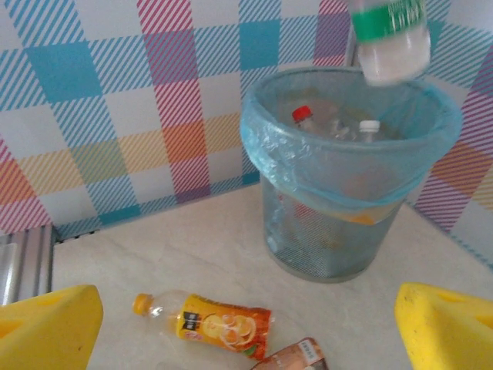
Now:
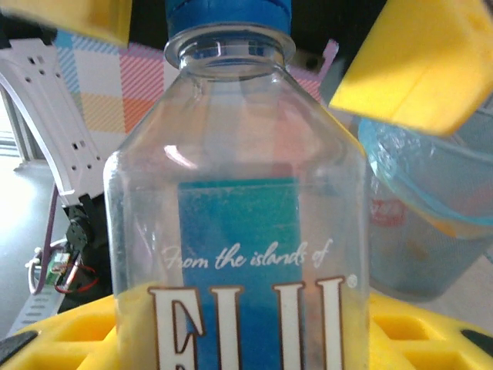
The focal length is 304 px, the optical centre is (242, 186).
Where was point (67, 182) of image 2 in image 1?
out of view
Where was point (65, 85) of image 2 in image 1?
out of view
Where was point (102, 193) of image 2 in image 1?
out of view
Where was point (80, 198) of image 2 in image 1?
out of view
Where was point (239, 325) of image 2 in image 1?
out of view
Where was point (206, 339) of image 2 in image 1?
out of view
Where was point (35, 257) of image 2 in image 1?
out of view
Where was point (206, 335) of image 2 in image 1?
out of view
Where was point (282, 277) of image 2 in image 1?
out of view
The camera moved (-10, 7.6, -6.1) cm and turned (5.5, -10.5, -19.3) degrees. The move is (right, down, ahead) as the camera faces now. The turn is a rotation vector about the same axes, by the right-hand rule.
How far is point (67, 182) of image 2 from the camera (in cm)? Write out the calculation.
Match in image 1: out of view, so can't triangulate
Depth ≈ 37.4 cm
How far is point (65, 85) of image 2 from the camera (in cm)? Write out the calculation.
Match in image 1: out of view, so can't triangulate
Depth ≈ 37.3 cm
